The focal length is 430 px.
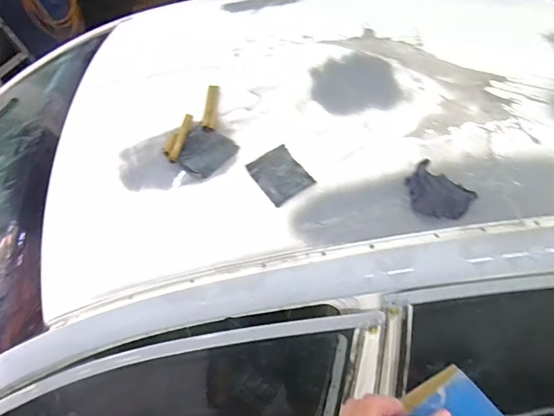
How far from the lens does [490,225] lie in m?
0.734

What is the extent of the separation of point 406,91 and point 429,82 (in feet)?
0.188

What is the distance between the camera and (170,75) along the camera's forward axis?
1119 mm

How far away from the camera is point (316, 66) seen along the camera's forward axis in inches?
38.37

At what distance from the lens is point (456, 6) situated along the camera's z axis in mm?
1103

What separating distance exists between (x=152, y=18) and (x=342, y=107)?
0.715 meters

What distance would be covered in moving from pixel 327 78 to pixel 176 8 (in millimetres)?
595

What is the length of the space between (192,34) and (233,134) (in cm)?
48.2

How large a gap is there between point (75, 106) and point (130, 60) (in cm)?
21.7

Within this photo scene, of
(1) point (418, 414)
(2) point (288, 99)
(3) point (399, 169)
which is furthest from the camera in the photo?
(2) point (288, 99)

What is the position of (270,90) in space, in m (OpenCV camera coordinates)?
(-0.015, -0.262, 0.952)

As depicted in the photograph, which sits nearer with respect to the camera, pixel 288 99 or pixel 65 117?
pixel 288 99

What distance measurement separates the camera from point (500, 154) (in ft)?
2.631

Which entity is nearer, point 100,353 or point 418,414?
point 418,414

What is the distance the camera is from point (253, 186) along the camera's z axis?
2.642 ft

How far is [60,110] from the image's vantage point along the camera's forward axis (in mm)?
1095

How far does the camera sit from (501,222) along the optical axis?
2.404 feet

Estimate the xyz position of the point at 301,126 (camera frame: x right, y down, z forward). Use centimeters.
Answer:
(5.0, -16.5, 86.9)

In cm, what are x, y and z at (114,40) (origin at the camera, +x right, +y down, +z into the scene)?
(-47.7, -48.9, 124.9)

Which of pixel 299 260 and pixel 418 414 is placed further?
pixel 299 260

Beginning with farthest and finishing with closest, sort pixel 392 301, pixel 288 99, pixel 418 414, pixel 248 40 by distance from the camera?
1. pixel 248 40
2. pixel 288 99
3. pixel 392 301
4. pixel 418 414

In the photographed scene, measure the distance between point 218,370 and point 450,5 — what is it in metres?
1.089

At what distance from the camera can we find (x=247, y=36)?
108.6 centimetres
